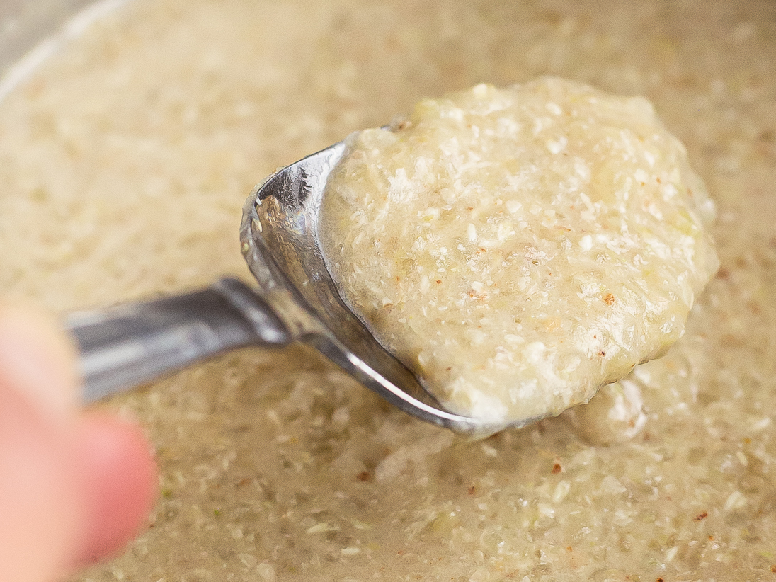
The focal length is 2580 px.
Going straight from the spot at (x=318, y=221) to the spoon handle @ (x=170, y=334) covers 4.1 cm.
The spoon handle lies at roughly 32.7 cm from the camera.
Going straight from the spot at (x=435, y=181) to the spot at (x=393, y=270) covers 1.5 cm.
The camera sees the spot at (x=318, y=221) at a depth of 36.2 cm.
By my estimate, the spot at (x=393, y=270) is 35.1 cm from the camera.
